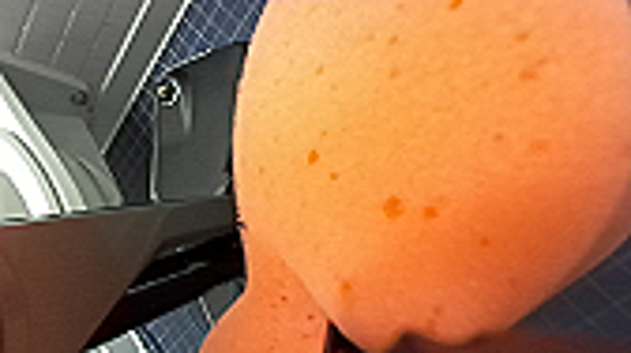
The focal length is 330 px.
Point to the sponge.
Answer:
[422,163]

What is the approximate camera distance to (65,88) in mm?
871

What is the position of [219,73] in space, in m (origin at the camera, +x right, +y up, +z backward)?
(-0.154, 0.189, -0.583)

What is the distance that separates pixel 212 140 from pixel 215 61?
0.467ft

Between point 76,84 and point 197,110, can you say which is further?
point 76,84

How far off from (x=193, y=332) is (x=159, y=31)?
914 mm

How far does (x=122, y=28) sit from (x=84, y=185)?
486mm

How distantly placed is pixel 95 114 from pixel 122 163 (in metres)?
0.19

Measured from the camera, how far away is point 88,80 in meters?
0.93

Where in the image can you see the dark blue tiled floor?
(591, 306)

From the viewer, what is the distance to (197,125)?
60.4 cm

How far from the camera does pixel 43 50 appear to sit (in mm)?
813

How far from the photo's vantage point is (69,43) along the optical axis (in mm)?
835

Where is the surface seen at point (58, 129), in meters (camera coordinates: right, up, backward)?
(-0.637, 0.128, -0.836)

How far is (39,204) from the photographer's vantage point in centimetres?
61.1

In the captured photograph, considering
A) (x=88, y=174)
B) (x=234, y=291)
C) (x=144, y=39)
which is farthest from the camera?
(x=144, y=39)

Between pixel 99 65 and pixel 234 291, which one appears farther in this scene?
pixel 99 65

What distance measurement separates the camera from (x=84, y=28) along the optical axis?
0.83m

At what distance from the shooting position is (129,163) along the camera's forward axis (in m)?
1.12
